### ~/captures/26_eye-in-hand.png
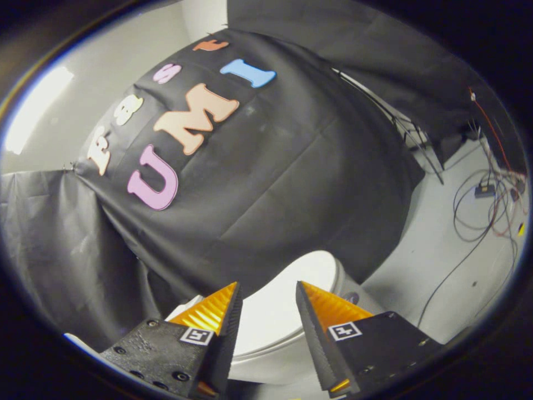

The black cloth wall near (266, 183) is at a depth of 0.669 m.
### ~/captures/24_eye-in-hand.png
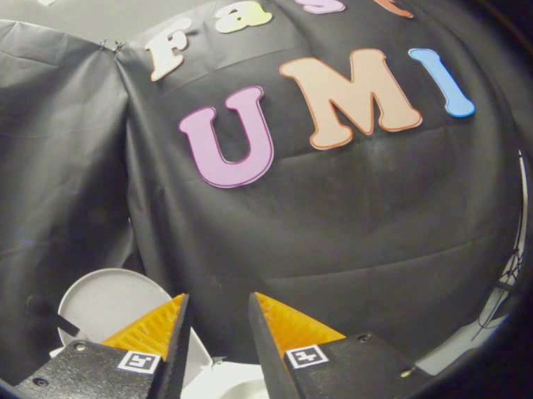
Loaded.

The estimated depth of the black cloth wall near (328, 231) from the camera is 0.541 m.
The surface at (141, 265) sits 0.603 m from the camera.
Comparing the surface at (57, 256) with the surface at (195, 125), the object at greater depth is the surface at (195, 125).
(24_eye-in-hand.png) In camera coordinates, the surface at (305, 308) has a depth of 0.531 m.
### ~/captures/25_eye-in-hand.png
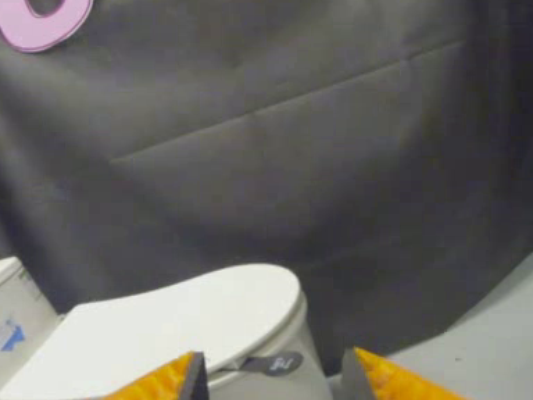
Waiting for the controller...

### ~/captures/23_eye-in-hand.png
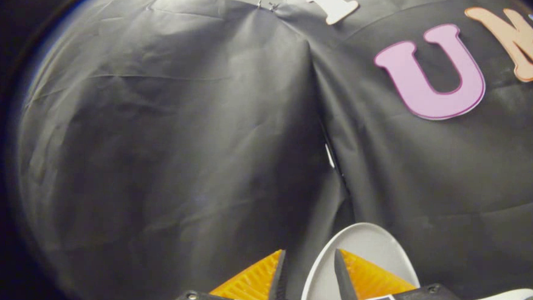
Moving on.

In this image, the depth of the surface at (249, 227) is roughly 0.342 m.
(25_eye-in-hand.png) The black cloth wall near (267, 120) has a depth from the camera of 0.813 m.
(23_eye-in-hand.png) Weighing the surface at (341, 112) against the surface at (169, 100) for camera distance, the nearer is the surface at (169, 100).
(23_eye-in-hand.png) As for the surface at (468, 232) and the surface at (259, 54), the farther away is the surface at (259, 54).
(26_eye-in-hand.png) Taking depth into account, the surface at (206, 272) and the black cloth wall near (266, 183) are 0.514 m apart.
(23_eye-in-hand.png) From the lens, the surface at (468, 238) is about 0.228 m away.
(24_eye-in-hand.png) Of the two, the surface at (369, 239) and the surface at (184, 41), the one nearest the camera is the surface at (369, 239).
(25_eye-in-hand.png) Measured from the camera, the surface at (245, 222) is 0.856 m away.
